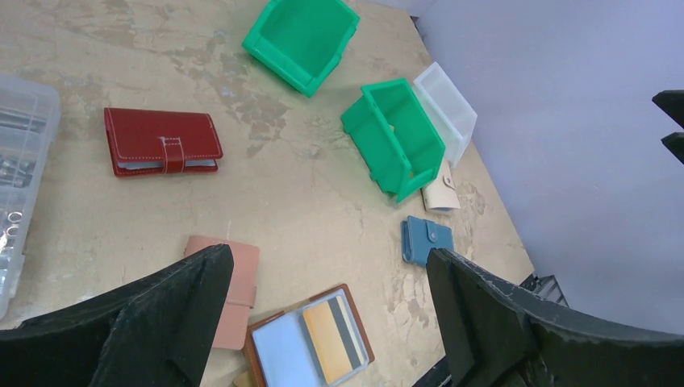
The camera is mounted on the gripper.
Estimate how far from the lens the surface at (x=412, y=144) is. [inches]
24.6 in.
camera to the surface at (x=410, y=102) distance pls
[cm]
59.7 cm.
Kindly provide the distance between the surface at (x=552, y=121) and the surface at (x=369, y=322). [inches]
23.3 in.
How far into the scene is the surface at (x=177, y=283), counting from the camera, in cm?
10.0 cm.
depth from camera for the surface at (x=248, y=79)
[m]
0.497 m.
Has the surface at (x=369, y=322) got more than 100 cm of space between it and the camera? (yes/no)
No.
